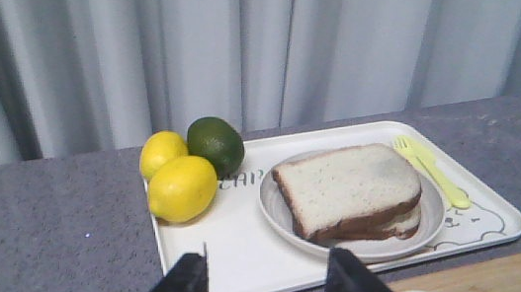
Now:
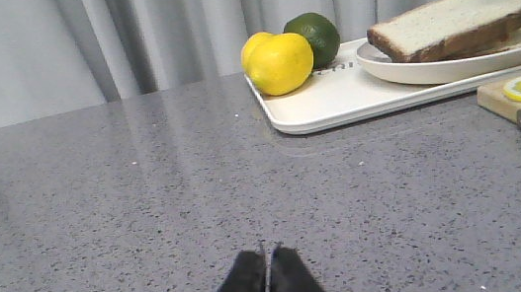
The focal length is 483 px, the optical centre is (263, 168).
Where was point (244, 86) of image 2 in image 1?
[140, 183]
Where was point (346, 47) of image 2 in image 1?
[250, 146]
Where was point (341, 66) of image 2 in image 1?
[243, 178]
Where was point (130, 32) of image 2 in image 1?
[13, 91]
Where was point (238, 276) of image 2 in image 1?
on the gripper
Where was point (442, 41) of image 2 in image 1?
[340, 222]
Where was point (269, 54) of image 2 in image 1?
[171, 189]
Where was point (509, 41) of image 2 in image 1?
[397, 220]
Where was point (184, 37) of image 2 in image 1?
[77, 101]
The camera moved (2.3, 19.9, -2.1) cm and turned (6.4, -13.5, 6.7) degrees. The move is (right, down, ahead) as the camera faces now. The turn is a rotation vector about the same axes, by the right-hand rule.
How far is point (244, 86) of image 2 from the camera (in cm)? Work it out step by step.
Same point in image 1: (140, 183)
Lens distortion: small
Corrected for the turn = (140, 183) rotated by (-6.4, 13.5, -6.7) degrees = (261, 244)
Disparity in y = 244 - 86 = 158 px
Pixels from centre = 244 - 168 = 76 px
Depth = (focal length * move down - pixels from centre * move ahead) / disparity = (483 * 19.9 - 76 * (-2.1)) / 158 = (9611.7 - (-159.6)) / 158 = 9771.3 / 158 = 61.8 cm
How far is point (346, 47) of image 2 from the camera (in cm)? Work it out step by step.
Same point in image 1: (250, 146)
Lens distortion: small
Corrected for the turn = (250, 146) rotated by (-6.4, 13.5, -6.7) degrees = (366, 195)
Disparity in y = 195 - 47 = 148 px
Pixels from centre = 195 - 168 = 27 px
Depth = (focal length * move down - pixels from centre * move ahead) / disparity = (483 * 19.9 - 27 * (-2.1)) / 148 = (9611.7 - (-56.7)) / 148 = 9668.4 / 148 = 65.3 cm
